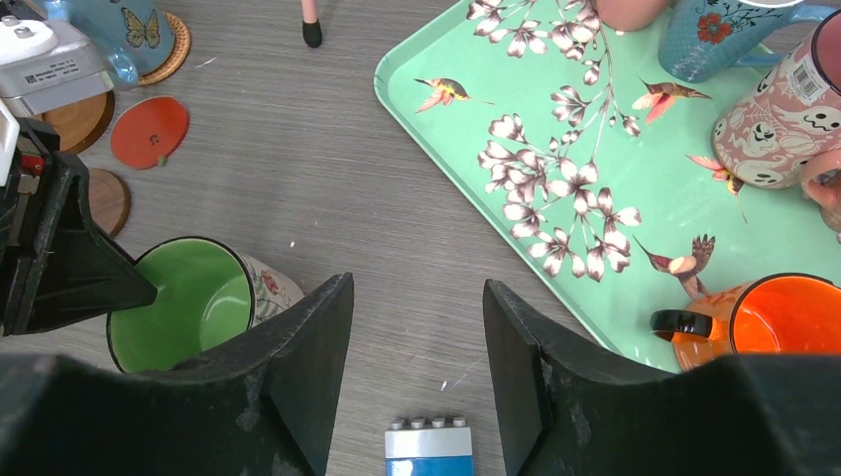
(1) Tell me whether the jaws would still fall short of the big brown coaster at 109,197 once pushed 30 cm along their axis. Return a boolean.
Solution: false
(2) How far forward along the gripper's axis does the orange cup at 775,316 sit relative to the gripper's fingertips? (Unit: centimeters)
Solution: 8 cm
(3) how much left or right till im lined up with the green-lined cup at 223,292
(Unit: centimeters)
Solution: left by 15 cm
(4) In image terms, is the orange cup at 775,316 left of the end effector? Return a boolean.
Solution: false
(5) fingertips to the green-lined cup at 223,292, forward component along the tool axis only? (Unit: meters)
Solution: 0.10 m
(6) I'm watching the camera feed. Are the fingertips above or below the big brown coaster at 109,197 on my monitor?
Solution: below
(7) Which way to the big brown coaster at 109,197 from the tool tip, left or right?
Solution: left
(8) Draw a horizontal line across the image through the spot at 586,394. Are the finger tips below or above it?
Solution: above
